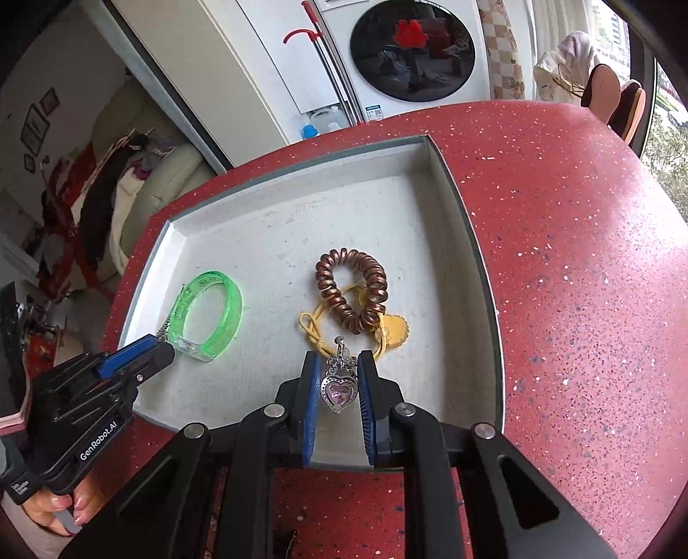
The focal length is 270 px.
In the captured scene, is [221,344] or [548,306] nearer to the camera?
[548,306]

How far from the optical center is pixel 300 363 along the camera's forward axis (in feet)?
0.507

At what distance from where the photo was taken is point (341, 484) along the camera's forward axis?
0.116m

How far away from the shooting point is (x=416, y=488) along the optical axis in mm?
45

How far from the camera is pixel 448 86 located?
30.17 inches

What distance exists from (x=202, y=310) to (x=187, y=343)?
0.040m

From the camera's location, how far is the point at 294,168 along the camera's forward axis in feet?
0.683

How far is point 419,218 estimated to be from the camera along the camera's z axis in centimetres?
17.6

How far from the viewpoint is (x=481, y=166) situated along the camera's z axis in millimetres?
183

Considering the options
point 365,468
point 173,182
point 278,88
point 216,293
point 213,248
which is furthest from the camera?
point 278,88

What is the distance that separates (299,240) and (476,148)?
185 mm

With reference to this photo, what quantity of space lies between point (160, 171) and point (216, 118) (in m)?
0.281

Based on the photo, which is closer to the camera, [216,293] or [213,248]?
[216,293]

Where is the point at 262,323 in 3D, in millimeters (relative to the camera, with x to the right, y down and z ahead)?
(-51, 20, 177)

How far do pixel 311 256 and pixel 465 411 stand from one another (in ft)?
0.471

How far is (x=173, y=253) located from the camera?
0.265 metres

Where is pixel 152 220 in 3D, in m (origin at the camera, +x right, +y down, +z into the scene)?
(-0.336, -0.134, 0.385)

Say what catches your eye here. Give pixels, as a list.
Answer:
- yellow cord (312,327)
